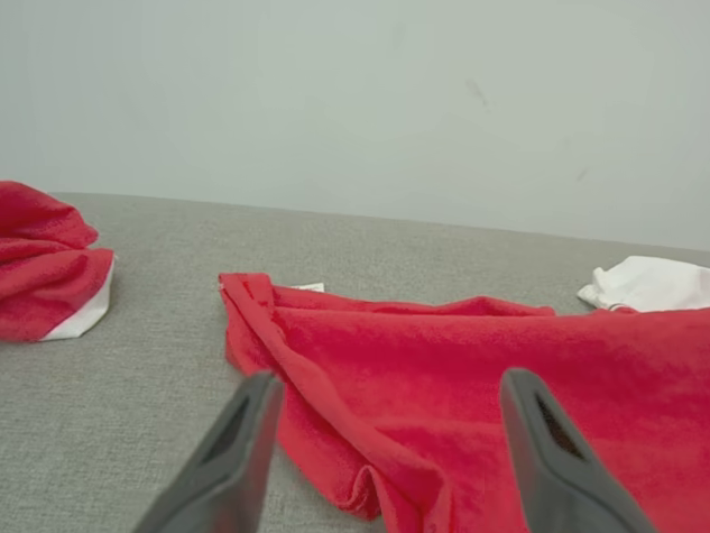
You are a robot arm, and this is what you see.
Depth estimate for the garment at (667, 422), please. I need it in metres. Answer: ~0.242 m.
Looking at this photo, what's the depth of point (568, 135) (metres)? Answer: ~0.697 m.
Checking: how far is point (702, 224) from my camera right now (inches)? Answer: ~29.9 in.
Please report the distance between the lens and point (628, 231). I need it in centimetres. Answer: ~76.1 cm.
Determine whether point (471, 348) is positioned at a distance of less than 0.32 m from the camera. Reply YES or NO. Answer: YES.
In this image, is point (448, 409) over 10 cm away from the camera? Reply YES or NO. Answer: YES.
